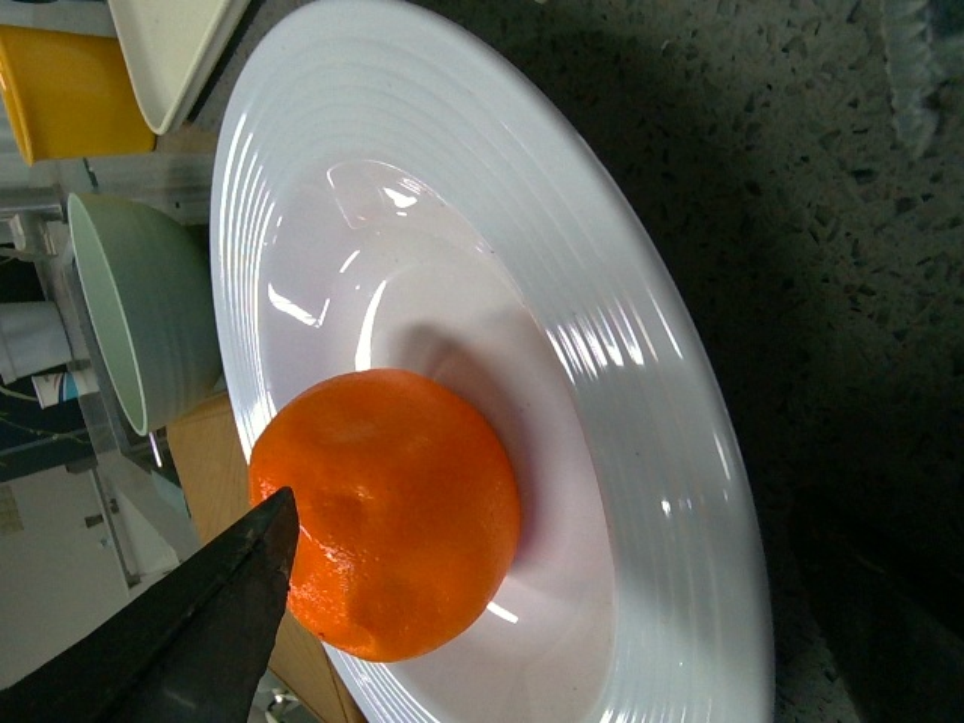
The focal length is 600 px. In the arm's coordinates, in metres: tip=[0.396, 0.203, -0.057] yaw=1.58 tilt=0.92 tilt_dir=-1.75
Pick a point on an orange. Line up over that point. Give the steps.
Orange: pixel (399, 514)
Going straight down, the gripper lands at: (670, 439)
Gap right in the image ≈ -0.035 m
Gap up in the image ≈ -0.021 m
Image right, in the arm's axes = (cos(yaw), sin(yaw)) = (cos(1.58), sin(1.58)) = (-0.009, 1.000)
Image up, in the arm's axes = (-sin(yaw), cos(yaw)) = (-1.000, -0.009)
Move = gap right · image right + gap up · image up = -0.035 · (-0.009, 1.000) + (-0.021) · (-1.000, -0.009) = (0.021, -0.035) m
Goal = tip + move = (0.396, 0.203) + (0.021, -0.035) = (0.417, 0.168) m
Length of the move = √(0.021² + (-0.035)²) = 0.041 m
Lined up to begin with (within 0.02 m)? 0.041 ≥ 0.02, so no
